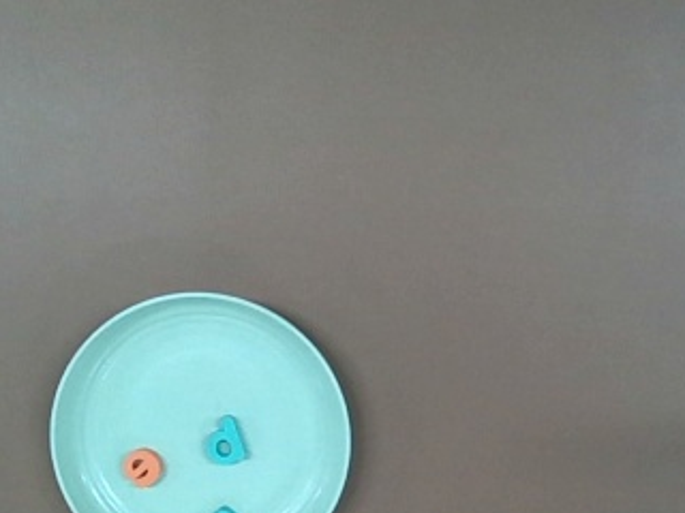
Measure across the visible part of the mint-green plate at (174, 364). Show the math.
Actual size ≈ 19.9 cm
Edge pixels: (50, 439), (349, 439)
Apparent size = 349 − 50 = 299 px
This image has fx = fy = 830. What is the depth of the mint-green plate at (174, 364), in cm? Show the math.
Depth = focal length × actual size ÷ apparent size = 830 × 19.9 ÷ 299 = 55.2 cm
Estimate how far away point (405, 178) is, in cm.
54.0
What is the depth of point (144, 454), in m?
0.566
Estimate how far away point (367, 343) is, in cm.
55.8
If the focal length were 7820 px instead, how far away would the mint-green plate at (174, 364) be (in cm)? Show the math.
Depth = focal length × actual size ÷ apparent size = 7820 × 19.9 ÷ 299 = 520.5 cm
